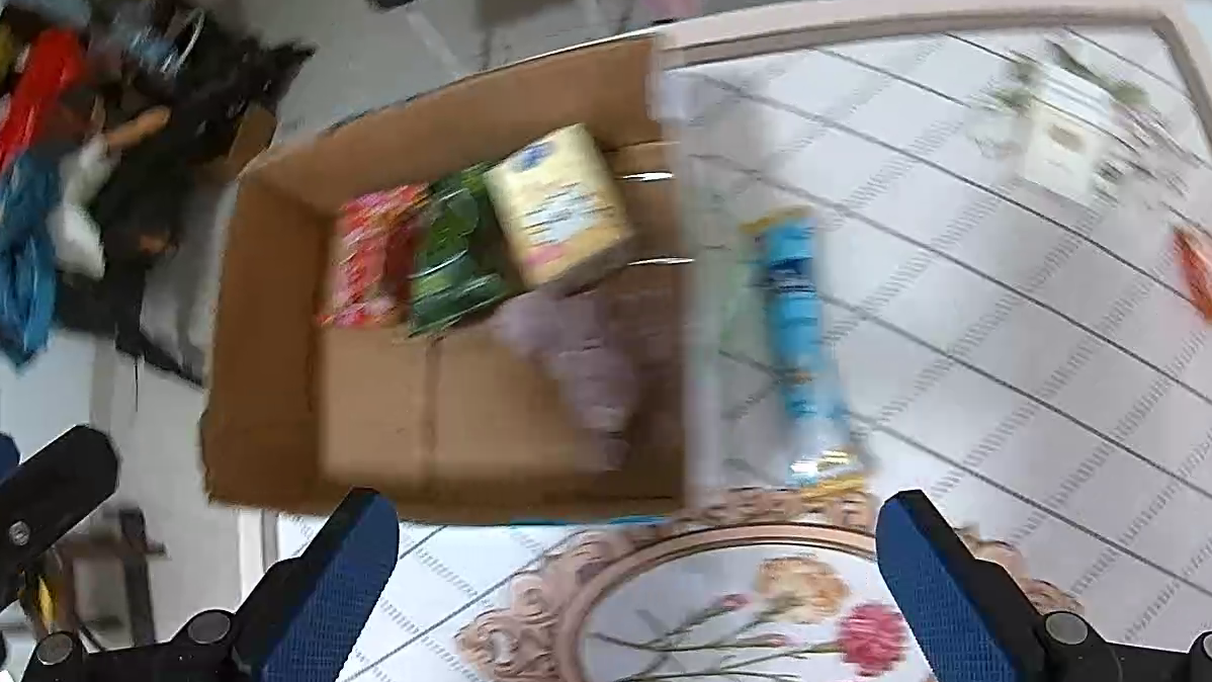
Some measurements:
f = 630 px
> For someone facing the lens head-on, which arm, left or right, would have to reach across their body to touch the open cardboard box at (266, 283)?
left
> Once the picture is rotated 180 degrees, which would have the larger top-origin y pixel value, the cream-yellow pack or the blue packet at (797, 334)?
the cream-yellow pack
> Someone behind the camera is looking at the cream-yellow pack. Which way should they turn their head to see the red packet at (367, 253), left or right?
left
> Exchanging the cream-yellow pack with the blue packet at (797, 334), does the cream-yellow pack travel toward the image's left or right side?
right
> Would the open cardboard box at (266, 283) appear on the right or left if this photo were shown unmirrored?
left
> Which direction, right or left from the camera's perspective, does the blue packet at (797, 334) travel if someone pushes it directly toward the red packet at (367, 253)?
left
